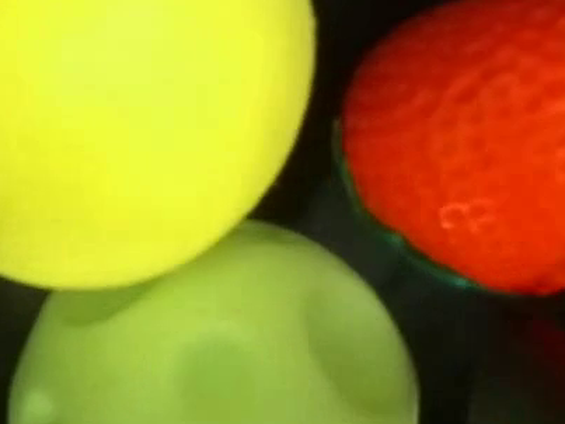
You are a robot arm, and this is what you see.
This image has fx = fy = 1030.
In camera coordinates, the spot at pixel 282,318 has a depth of 14.8 centimetres.
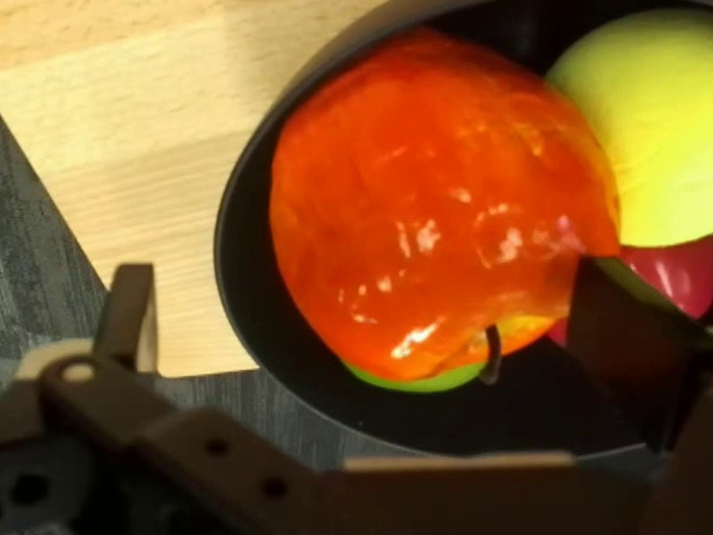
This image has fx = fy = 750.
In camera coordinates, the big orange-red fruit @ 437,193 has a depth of 15.7 centimetres.
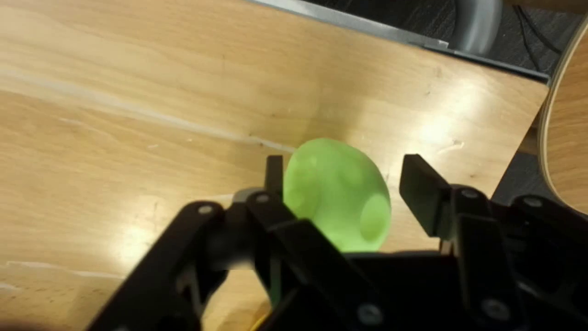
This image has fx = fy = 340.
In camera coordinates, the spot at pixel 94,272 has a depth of 23.0 centimetres.
